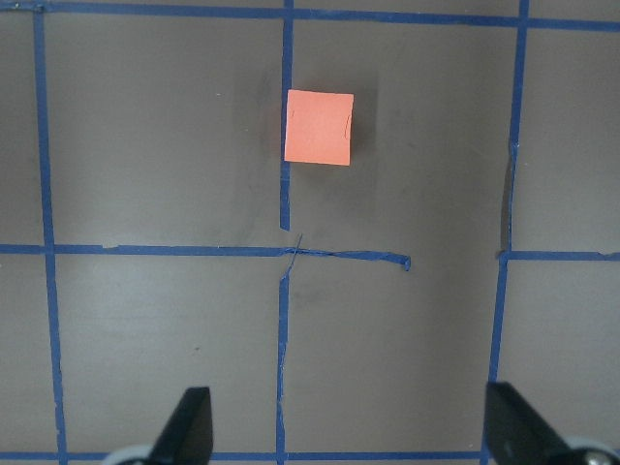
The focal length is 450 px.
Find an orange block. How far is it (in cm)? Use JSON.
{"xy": [317, 115], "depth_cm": 40.9}
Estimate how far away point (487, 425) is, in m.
0.14
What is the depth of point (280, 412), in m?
0.51
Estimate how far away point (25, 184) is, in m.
0.46
